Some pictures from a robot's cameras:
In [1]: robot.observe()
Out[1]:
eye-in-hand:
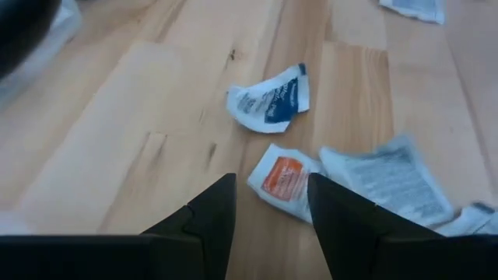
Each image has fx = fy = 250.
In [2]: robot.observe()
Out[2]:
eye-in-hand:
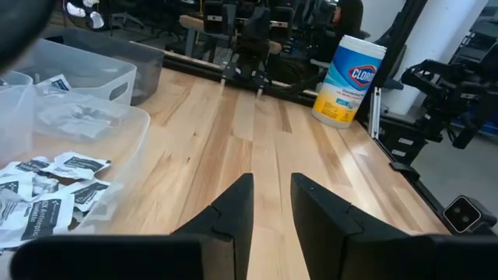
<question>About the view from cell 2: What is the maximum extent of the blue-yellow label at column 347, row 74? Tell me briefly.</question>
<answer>around 6.4 inches</answer>
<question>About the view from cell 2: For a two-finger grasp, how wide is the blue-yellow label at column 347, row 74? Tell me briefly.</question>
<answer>4.0 inches, roughly.</answer>
